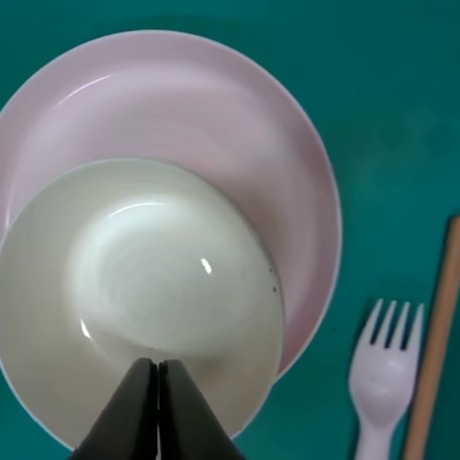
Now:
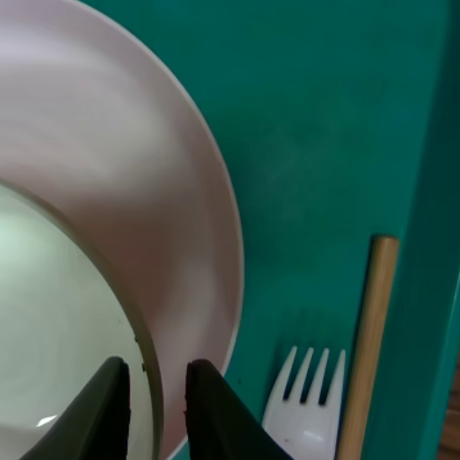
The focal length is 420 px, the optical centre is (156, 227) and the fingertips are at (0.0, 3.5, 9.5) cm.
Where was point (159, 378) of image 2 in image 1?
[284, 303]
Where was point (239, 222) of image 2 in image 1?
[338, 200]
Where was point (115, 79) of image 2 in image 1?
[245, 98]
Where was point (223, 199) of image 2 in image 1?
[325, 183]
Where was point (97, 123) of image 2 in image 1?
[229, 130]
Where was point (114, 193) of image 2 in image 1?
[238, 181]
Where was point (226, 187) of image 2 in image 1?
[328, 175]
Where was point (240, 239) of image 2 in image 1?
[338, 212]
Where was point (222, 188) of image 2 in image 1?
[324, 176]
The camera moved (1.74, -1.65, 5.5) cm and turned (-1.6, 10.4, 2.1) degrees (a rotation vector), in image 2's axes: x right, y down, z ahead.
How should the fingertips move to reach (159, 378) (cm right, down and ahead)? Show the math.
Match in image 1: (284, 303)
Lens distortion: small
Without the rotation = (284, 303) rotated by (1.6, -10.4, -2.1) degrees = (206, 285)
Shift in y = 285 − 378 = -93 px
Pixels from centre = 285 − 227 = 58 px
Depth = (focal length × move down − pixels from centre × move ahead) ÷ shift = (420 × (-1.65) − 58 × 5.5) ÷ (-93) = (-693 − 319) ÷ (-93) = -1012 ÷ (-93) = 10.9 cm
Right of the camera = (x − centre x) × depth ÷ focal length = (159 − 156) × 10.9 ÷ 420 = 0.1 cm
Down from the camera = (y − centre y) × depth ÷ focal length = (378 − 227) × 10.9 ÷ 420 = 3.9 cm
From the fingertips = (right, down, depth) − fingertips = (0.1, 3.9, 10.9) − (0.0, 3.5, 9.5) = (0.1, 0.4, 1.4) cm
Is that point where the fingertips would close? maybe
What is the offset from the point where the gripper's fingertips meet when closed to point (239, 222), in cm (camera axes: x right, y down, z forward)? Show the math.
Match in image 1: (338, 200)
Lens distortion: small
Without the rotation = (338, 200) rotated by (1.6, -10.4, -2.1) degrees = (252, 185)
Shift in y = 185 − 222 = -37 px
Pixels from centre = 185 − 227 = -42 px
Depth = (focal length × move down − pixels from centre × move ahead) ÷ shift = (420 × (-1.65) − (-42) × 5.5) ÷ (-37) = (-693 − (-231)) ÷ (-37) = -462 ÷ (-37) = 12.5 cm
Right of the camera = (x − centre x) × depth ÷ focal length = (239 − 156) × 12.5 ÷ 420 = 2.5 cm
Down from the camera = (y − centre y) × depth ÷ focal length = (222 − 227) × 12.5 ÷ 420 = -0.1 cm
From the fingertips = (right, down, depth) − fingertips = (2.5, -0.1, 12.5) − (0.0, 3.5, 9.5) = (2.5, -3.6, 3.0) cm
Is that point where the fingertips would close? no
